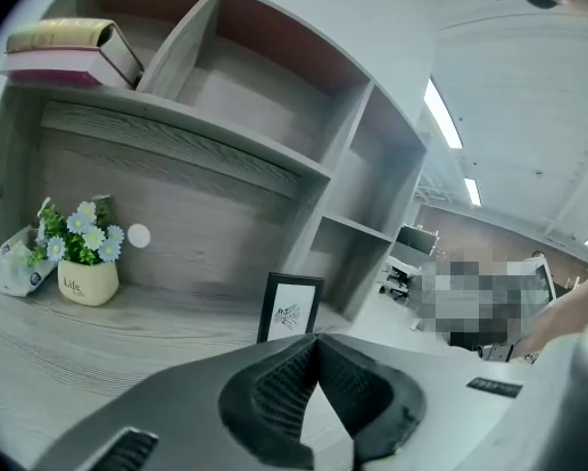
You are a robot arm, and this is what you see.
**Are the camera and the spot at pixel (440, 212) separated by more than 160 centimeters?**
yes

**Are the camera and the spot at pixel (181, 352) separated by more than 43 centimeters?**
no

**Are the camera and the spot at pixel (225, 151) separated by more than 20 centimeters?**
yes

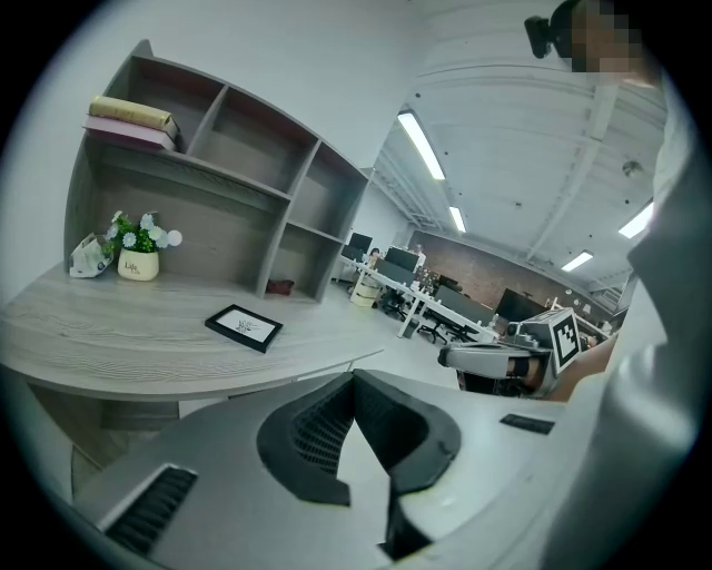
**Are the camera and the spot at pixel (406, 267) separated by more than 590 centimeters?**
no

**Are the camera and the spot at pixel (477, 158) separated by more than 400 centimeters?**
no

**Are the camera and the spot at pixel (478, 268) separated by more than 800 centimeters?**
no

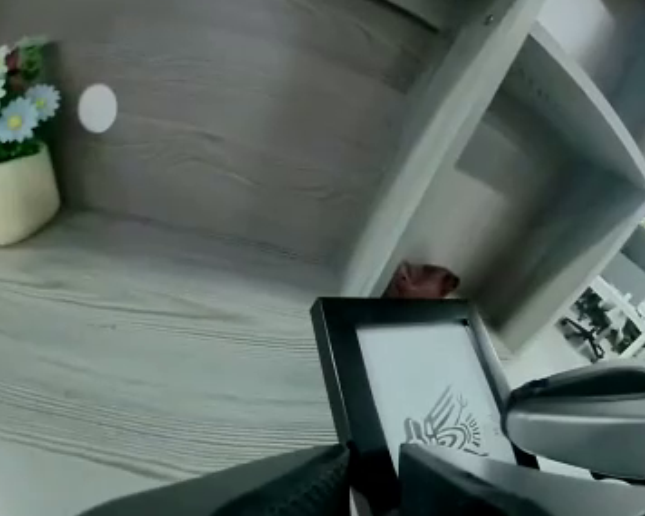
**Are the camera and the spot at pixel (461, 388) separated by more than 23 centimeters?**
no

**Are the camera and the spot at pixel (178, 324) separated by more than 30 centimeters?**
no

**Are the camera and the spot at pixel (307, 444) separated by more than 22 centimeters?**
no

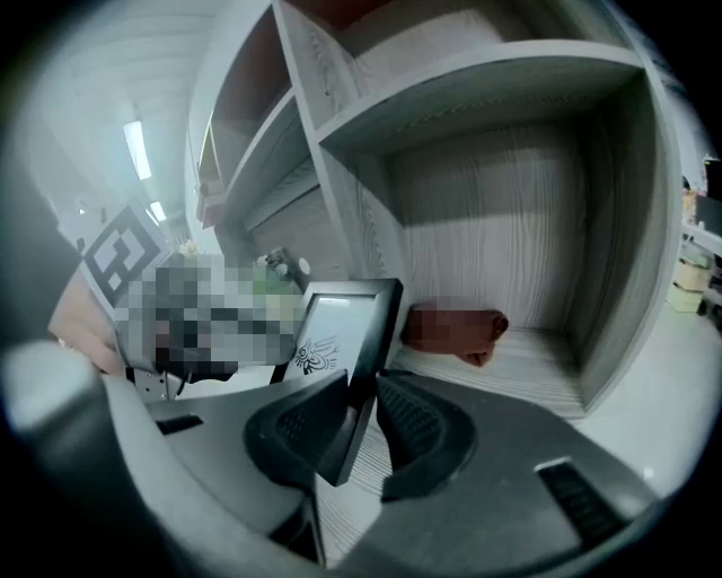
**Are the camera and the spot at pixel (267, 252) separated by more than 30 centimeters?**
yes

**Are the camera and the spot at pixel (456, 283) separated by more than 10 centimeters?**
yes

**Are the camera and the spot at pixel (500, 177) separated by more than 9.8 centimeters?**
yes

